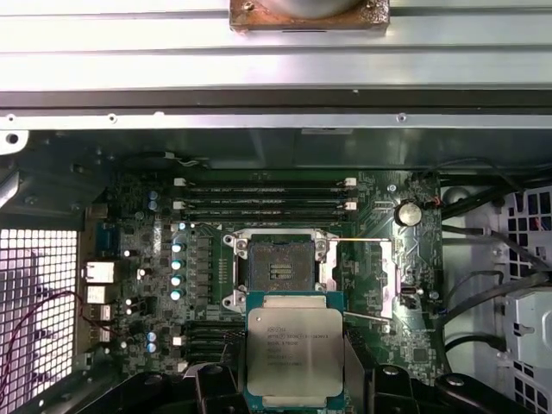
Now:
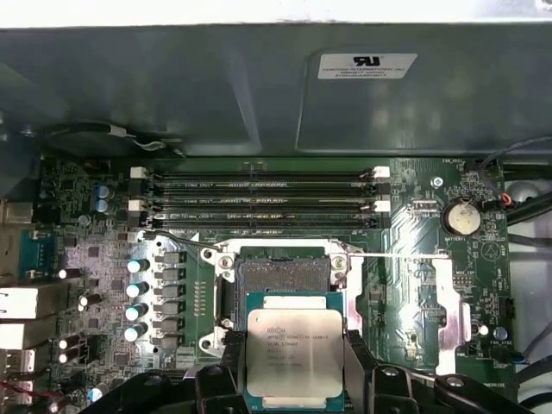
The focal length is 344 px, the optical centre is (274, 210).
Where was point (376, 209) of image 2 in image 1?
[347, 207]
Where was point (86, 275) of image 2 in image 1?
[141, 254]
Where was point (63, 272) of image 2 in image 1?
[127, 252]
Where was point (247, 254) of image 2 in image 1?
[256, 239]
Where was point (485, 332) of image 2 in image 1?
[421, 292]
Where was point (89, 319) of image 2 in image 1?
[144, 285]
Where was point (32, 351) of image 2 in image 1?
[108, 306]
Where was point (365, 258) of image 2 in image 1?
[339, 242]
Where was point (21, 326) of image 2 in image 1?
[103, 288]
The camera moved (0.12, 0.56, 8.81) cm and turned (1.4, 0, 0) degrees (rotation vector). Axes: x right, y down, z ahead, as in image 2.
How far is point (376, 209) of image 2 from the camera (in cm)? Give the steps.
Same point in image 1: (347, 207)
Lens distortion: small
With the camera's turn undone = (347, 207) rotated by (-1.4, 0, 0) degrees = (347, 215)
Parallax in x = 347 - 376 = -29 px
Pixels from centre = 347 - 274 = 73 px
Depth = (focal length * move right - pixels from centre * move ahead) / parallax = (344 * 0.12 - 73 * 8.81) / (-29) = (41.28 - 643.13) / (-29) = -601.85 / (-29) = 20.8 cm
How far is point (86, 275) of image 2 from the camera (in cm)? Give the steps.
Same point in image 1: (141, 254)
Lens distortion: small
With the camera's turn undone = (141, 254) rotated by (-1.4, 0, 0) degrees = (141, 263)
Parallax in x = 141 - 86 = 55 px
Pixels from centre = 141 - 274 = -133 px
Depth = (focal length * move right - pixels from centre * move ahead) / parallax = (344 * 0.12 - (-133) * 8.81) / 55 = (41.28 - (-1171.73)) / 55 = 1213.01 / 55 = 22.1 cm
